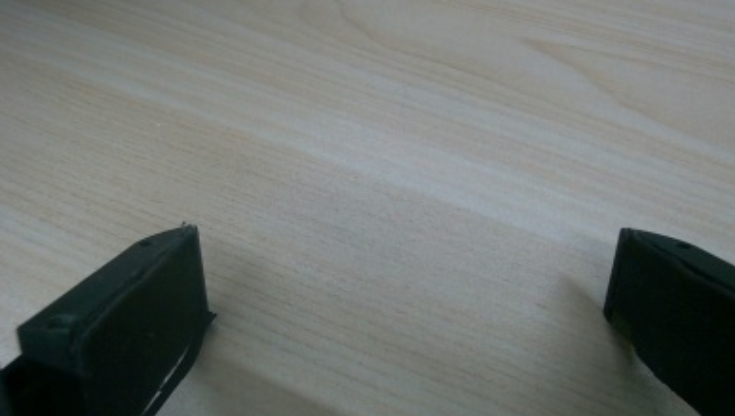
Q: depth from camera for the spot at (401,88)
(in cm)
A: around 12.9 centimetres
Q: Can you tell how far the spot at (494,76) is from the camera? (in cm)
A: around 13.1 centimetres
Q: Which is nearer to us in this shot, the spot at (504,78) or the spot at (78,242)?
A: the spot at (78,242)
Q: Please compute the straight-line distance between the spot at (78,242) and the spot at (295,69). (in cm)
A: around 7.9 centimetres
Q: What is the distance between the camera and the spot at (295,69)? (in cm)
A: around 13.3 centimetres
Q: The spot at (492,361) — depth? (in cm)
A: around 9.1 centimetres
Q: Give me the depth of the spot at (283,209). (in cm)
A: around 10.9 centimetres
